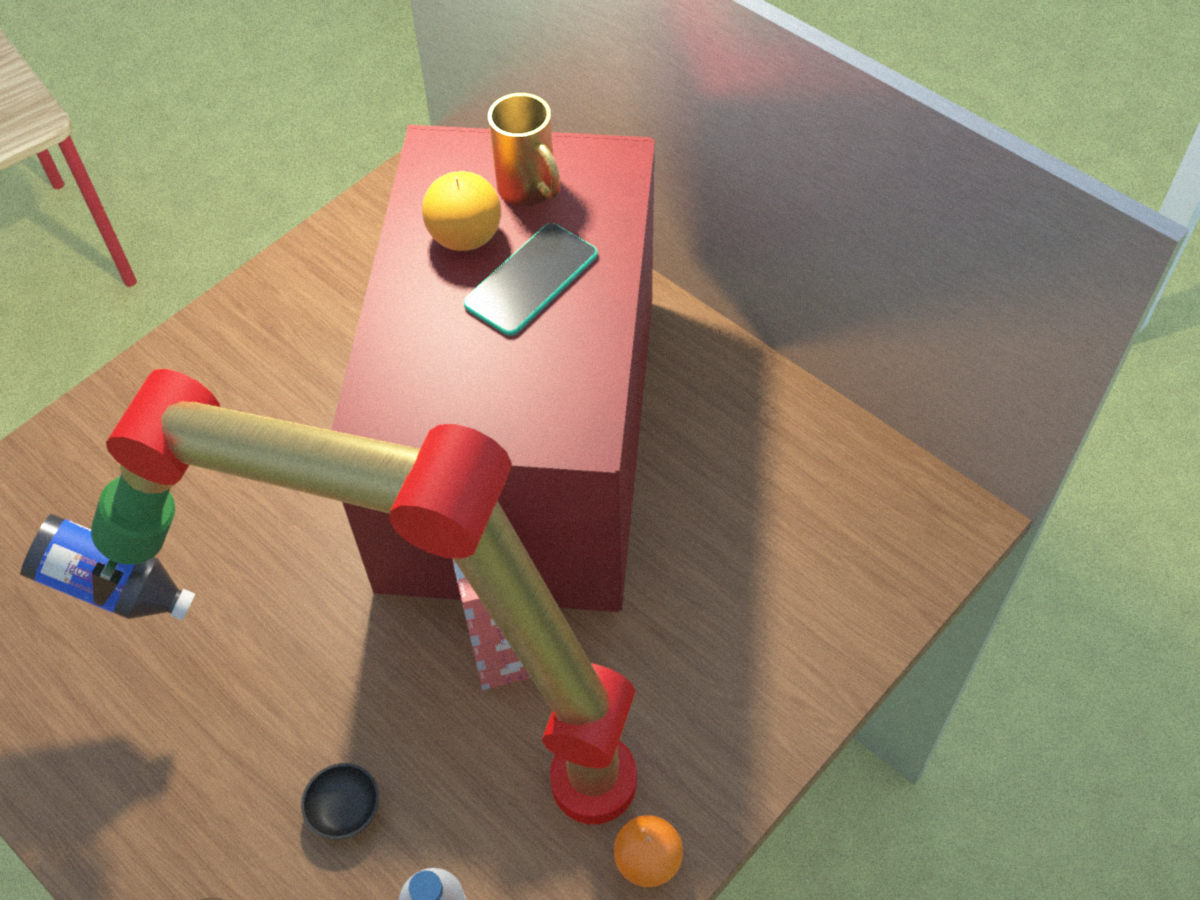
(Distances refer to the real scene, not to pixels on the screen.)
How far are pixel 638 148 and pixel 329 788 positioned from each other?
30.90 inches

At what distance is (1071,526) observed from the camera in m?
2.59

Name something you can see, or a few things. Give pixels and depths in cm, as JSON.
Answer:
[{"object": "bottle", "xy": [74, 564], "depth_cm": 134.4}, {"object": "mug", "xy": [523, 154], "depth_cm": 143.4}]

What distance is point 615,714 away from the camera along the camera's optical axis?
1.26m

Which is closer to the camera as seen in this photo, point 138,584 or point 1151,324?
point 138,584

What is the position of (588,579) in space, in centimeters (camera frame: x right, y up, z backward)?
(-1.3, -14.2, -148.3)

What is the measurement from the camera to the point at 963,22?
341.7 centimetres

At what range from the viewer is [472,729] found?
1466 millimetres

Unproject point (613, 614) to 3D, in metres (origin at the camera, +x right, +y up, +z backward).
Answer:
(0.015, -0.188, -1.540)

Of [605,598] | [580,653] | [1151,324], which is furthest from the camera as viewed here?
[1151,324]

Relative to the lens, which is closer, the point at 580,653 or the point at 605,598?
the point at 580,653

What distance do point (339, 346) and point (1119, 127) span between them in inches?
87.09

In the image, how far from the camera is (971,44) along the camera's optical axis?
11.057 feet

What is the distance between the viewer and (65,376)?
2848 millimetres

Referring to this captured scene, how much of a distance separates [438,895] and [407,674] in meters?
0.33

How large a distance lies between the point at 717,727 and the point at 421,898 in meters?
0.39

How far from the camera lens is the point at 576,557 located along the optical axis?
1445 millimetres

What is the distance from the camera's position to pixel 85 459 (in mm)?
1676
